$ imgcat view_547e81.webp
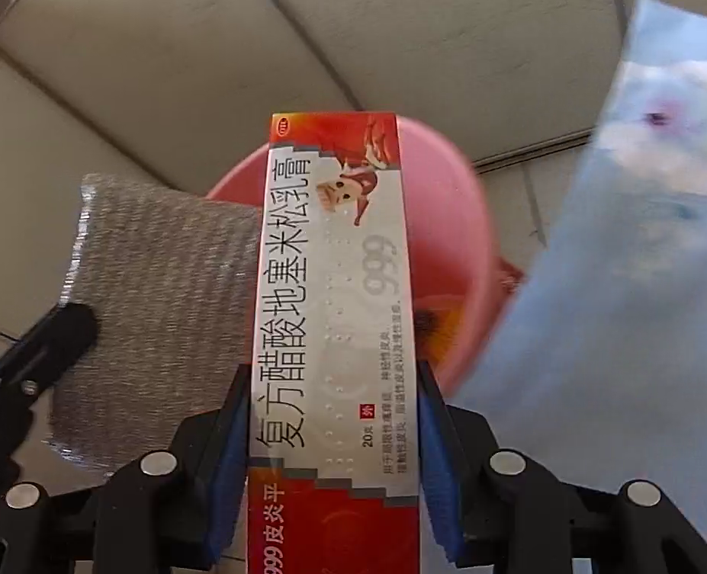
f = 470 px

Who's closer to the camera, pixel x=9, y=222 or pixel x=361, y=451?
Pixel x=361, y=451.
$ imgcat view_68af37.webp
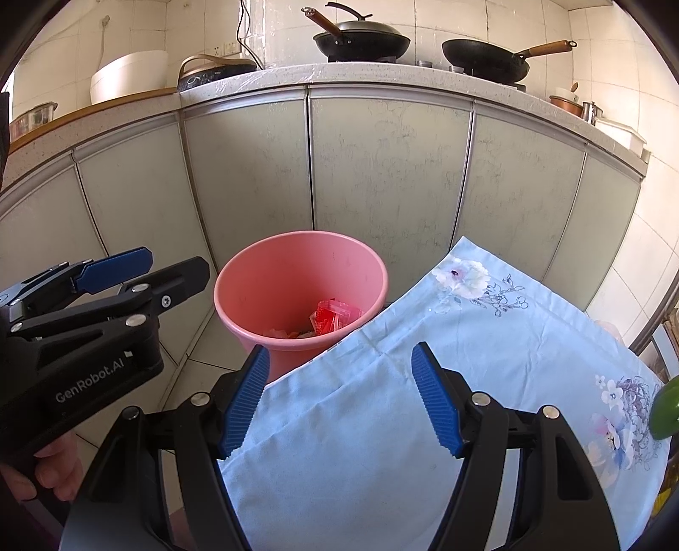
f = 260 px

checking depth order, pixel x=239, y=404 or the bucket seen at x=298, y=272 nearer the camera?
Pixel x=239, y=404.
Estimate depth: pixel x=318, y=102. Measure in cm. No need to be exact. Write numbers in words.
Fifty-one centimetres.
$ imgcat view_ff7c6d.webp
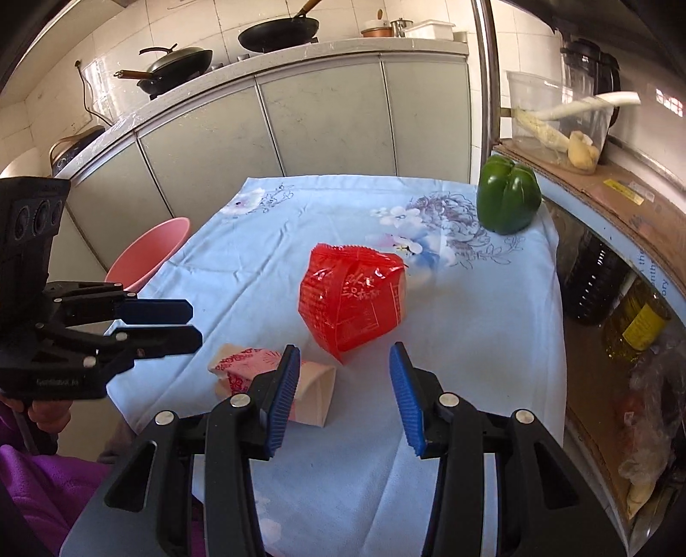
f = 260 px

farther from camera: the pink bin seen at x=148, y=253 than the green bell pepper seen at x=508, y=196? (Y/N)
Y.
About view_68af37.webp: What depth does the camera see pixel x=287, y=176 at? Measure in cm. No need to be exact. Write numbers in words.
Sixty-five centimetres.
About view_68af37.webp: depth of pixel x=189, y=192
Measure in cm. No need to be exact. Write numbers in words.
Sixty-seven centimetres.
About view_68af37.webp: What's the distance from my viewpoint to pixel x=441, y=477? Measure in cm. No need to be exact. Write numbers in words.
Sixteen centimetres.
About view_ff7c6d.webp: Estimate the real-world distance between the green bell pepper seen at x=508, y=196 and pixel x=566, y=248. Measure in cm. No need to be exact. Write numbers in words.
Fifty-four centimetres.
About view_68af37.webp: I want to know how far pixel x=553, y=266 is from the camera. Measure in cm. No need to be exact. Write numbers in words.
Seventy centimetres.
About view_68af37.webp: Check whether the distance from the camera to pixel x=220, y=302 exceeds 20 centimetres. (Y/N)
Y.
